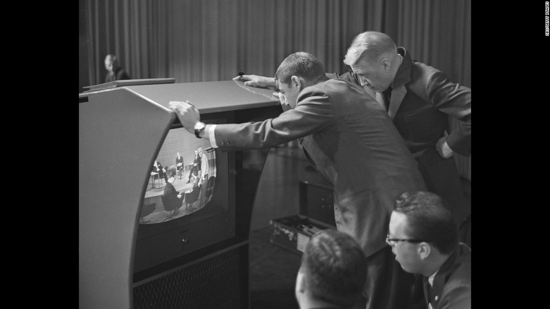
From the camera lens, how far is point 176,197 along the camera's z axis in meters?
2.00

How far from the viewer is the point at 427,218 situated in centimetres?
162

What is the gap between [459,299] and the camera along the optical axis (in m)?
1.67

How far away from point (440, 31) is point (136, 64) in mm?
1236

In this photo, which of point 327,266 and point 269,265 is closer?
point 327,266

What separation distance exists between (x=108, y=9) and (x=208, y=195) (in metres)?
0.82

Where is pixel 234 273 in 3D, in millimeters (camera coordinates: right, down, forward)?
(-179, 532, 2385)

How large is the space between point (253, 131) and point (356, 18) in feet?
1.84

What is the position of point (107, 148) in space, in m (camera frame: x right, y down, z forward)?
(-0.57, -0.02, 1.83)

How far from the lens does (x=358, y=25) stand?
185 centimetres

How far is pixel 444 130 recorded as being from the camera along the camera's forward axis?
179 cm

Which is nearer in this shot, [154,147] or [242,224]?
[154,147]

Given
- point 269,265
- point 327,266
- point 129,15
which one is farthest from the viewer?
point 269,265

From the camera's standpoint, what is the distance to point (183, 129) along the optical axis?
1950mm

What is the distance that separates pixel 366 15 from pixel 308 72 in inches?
11.4

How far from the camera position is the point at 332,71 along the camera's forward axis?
6.28 ft

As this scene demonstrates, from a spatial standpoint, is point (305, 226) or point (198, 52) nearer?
point (198, 52)

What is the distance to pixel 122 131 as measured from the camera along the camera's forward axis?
5.82 ft

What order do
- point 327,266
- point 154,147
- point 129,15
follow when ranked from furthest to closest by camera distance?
point 129,15, point 154,147, point 327,266

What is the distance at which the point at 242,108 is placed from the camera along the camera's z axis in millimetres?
1864

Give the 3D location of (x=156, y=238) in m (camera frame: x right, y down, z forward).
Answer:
(-0.45, 0.32, 2.04)

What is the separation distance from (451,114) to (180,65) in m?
1.07

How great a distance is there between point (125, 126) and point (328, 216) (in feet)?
3.72
